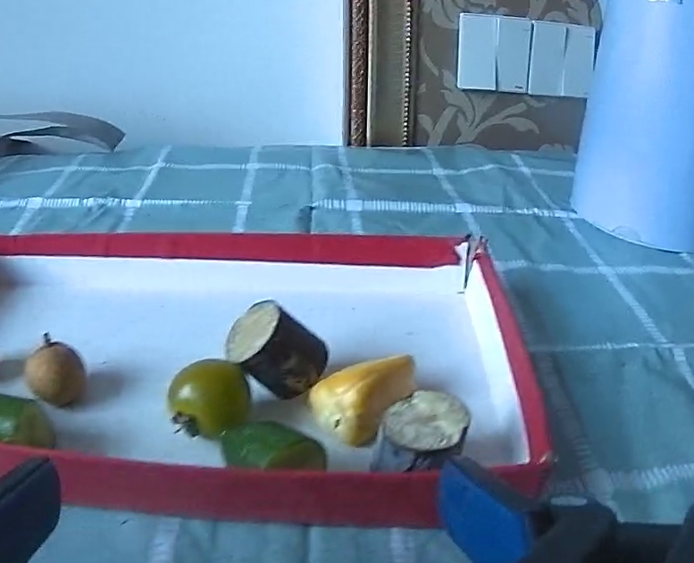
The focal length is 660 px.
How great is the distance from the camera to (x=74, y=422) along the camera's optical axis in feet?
0.914

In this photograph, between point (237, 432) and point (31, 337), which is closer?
point (237, 432)

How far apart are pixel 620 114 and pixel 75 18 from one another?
61.3cm

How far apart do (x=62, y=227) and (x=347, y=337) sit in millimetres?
267

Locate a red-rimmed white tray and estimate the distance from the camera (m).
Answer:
[239, 490], 0.222 m

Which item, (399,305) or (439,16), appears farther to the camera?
(439,16)

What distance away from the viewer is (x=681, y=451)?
0.284m

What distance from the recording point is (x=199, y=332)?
0.350 m

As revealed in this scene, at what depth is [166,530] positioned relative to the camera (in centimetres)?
23.1

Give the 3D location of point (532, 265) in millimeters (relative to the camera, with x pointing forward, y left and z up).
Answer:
(453, -130, 12)

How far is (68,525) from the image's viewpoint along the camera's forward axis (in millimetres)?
227

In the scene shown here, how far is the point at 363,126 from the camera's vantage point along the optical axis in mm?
747

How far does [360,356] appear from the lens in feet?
1.109

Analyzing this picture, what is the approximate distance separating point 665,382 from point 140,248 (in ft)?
1.026

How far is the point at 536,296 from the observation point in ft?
1.353

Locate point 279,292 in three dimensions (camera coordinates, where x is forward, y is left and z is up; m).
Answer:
(0.386, 0.039, -0.006)

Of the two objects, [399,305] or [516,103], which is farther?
[516,103]

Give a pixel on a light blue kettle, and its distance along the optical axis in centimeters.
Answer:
[673,102], 46.6 centimeters

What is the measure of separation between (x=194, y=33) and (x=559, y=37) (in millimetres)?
429
